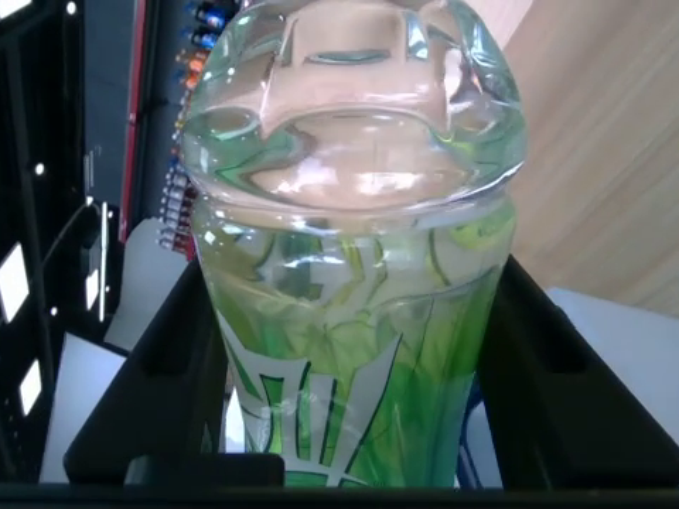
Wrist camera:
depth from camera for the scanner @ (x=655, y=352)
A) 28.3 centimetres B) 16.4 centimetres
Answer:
B
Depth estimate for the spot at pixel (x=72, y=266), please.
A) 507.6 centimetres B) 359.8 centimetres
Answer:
B
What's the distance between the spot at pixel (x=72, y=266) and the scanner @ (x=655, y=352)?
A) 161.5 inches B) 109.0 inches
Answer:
A
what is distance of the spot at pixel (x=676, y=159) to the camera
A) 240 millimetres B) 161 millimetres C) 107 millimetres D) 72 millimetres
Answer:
A
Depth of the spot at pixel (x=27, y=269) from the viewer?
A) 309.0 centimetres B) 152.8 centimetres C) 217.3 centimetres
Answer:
A
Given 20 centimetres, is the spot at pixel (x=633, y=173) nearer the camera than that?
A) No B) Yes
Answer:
A
